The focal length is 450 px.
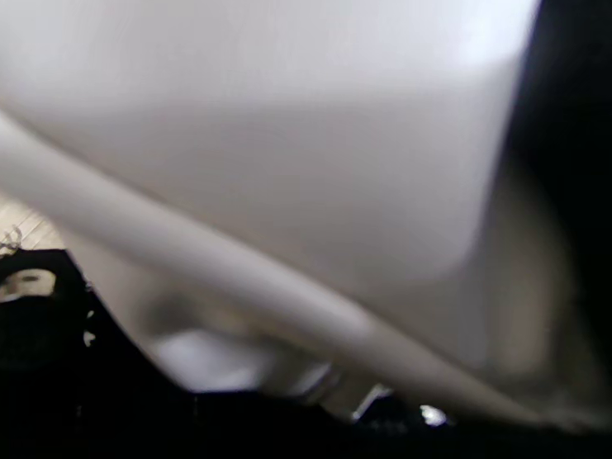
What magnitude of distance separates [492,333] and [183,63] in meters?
0.064

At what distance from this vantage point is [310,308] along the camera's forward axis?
0.247 feet

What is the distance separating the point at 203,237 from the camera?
0.228ft

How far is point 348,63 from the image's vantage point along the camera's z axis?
0.218ft

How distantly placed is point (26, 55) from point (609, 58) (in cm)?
8.1

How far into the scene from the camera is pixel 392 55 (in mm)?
67

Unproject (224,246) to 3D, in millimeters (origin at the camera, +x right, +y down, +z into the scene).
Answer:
(-13, 3, 71)

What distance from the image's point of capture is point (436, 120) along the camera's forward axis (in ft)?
0.232

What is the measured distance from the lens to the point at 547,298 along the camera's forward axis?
0.077 metres

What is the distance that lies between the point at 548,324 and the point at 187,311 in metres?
0.056

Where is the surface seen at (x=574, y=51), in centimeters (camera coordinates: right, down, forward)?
(3.7, -2.5, 7.1)

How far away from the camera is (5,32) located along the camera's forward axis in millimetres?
54

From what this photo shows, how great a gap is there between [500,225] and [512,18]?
0.101ft

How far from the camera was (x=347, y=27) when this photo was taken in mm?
65

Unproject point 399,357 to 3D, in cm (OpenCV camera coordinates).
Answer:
(1.4, 2.1, 7.8)

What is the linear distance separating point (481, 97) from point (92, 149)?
0.058 meters

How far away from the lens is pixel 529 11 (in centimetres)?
7.0
